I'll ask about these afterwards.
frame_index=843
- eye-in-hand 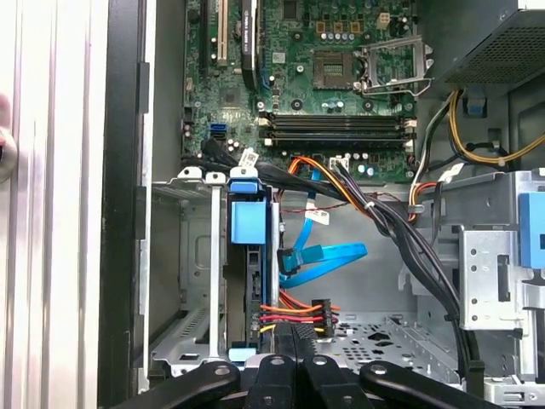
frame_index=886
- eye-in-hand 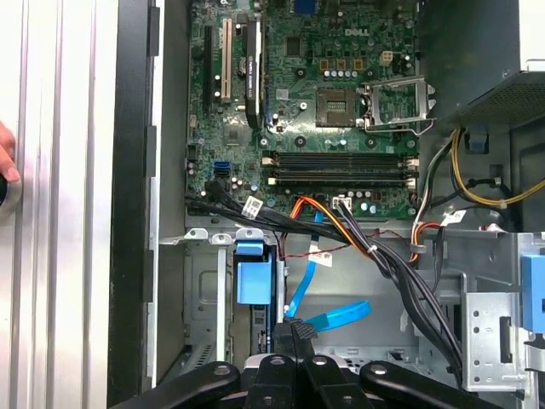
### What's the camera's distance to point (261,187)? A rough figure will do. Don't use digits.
Thirty-six centimetres

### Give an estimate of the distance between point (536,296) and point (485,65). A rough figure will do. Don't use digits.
Seventeen centimetres

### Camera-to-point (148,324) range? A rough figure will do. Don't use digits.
Twenty centimetres

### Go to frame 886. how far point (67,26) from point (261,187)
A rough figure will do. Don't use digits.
Thirty centimetres

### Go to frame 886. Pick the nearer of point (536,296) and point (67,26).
Point (536,296)

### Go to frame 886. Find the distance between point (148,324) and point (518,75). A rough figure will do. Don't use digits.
Twenty-nine centimetres

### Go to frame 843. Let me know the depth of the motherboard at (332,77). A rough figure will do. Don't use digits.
Thirty-six centimetres

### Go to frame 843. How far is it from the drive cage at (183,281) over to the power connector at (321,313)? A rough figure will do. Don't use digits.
Nineteen centimetres

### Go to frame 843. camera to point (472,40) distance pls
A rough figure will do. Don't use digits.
Twenty-seven centimetres

